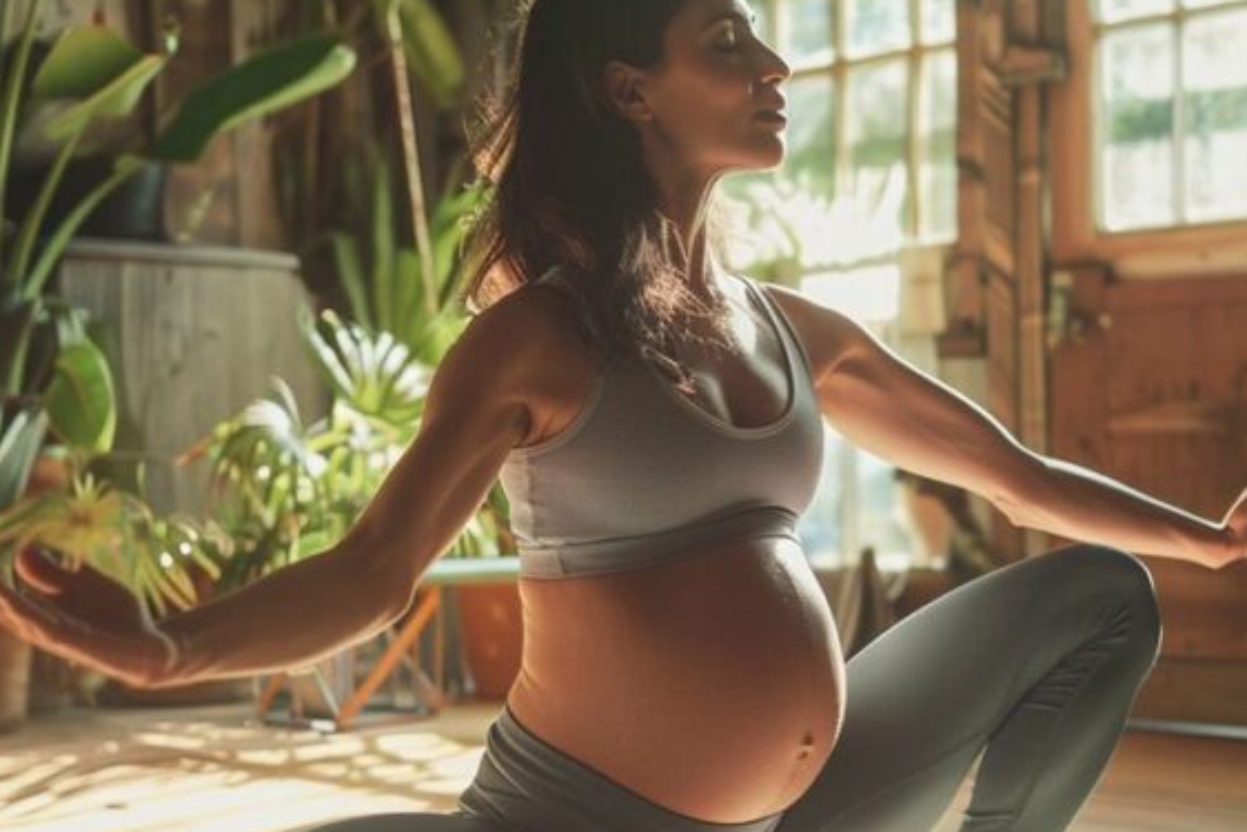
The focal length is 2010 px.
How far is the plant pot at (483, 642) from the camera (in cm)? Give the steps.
Edge pixels: (485, 582), (497, 703)
Actual span ≈ 31.9 cm
Apparent span = √((497 - 485)² + (703 - 582)²) = 122 px
Depth = focal length · actual span / apparent span = 2010 · 31.9 / 122 = 525.6 cm
